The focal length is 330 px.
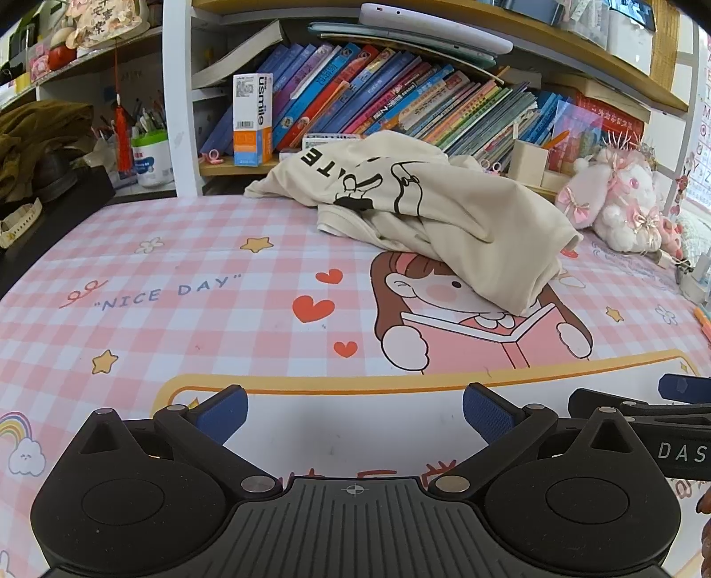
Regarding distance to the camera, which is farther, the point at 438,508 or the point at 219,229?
the point at 219,229

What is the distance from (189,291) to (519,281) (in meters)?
0.278

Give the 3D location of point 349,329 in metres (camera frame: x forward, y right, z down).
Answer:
(0.243, -0.005, 0.016)

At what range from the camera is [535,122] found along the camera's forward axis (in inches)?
17.93

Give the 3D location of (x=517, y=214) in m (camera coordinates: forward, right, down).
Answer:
(0.235, 0.128, -0.073)

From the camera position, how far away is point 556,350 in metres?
0.237

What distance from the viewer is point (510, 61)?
430 millimetres

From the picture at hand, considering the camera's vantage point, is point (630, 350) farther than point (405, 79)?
No

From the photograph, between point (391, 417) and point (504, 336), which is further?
point (504, 336)

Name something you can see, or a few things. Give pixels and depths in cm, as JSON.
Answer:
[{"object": "white tub", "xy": [151, 156], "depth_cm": 45.8}, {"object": "shirt", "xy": [445, 214], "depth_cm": 30.0}, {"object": "books", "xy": [400, 102], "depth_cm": 44.9}, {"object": "cream box", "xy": [527, 162], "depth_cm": 45.8}, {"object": "mat", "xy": [178, 285], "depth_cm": 27.5}]

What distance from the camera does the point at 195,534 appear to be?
41mm

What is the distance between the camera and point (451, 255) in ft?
0.974

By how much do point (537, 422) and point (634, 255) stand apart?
0.553m

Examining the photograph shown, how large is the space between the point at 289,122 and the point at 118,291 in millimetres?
367

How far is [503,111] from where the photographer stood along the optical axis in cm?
44.9

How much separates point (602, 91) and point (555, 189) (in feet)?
0.790

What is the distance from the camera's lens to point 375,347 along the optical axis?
0.231 metres

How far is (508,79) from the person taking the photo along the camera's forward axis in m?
0.439
